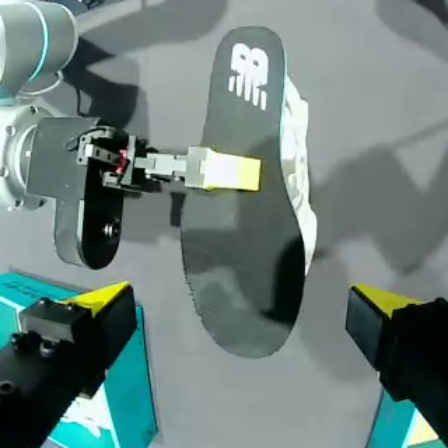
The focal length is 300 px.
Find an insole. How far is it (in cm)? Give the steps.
Location: (241, 240)
Opposite edges: (187, 198), (284, 189)
Size in pixels = √((284 − 187)² + (198 − 189)²) = 97 px
Actual size ≈ 7.0 cm
Depth = focal length × actual size ÷ size in pixels = 300 × 7.0 ÷ 97 = 21.6 cm
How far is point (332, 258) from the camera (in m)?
0.41
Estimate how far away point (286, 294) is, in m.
0.20
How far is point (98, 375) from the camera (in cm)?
6.6
